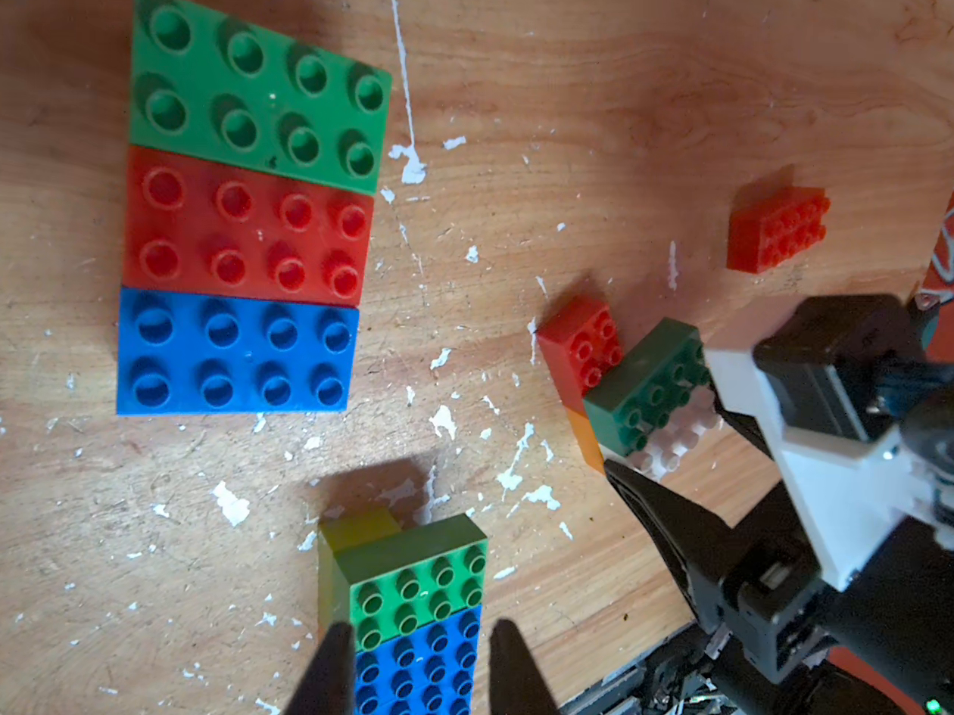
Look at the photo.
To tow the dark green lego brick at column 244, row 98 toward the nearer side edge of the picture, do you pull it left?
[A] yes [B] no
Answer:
A
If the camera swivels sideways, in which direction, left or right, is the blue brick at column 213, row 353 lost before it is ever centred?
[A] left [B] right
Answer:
B
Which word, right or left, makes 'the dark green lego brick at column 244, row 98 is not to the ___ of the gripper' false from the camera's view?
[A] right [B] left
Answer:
B
